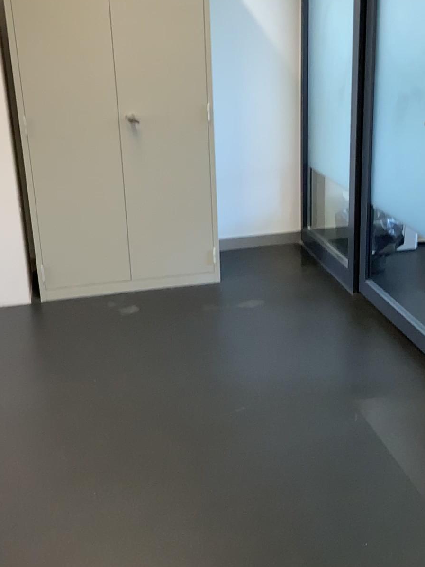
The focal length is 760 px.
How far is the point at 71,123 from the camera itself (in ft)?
12.4

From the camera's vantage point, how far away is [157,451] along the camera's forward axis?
275cm

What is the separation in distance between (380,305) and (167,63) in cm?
161

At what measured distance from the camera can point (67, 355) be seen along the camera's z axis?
137 inches

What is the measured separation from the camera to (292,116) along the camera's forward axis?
4.54 metres

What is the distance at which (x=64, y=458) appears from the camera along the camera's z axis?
2.72m

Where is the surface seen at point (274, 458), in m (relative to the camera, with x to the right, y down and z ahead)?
(0.21, 0.60, 2.69)

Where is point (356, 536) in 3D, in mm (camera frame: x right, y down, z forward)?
(419, 740, 2317)

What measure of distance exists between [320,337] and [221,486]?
3.92 feet

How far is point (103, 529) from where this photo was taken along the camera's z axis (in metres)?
2.36

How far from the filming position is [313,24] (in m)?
4.32

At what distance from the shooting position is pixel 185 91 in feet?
12.5

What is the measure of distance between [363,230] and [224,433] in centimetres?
169

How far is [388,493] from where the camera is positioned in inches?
98.3

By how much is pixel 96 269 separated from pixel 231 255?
966 millimetres

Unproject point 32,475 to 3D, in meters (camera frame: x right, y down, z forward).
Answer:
(-0.62, 0.66, 2.63)
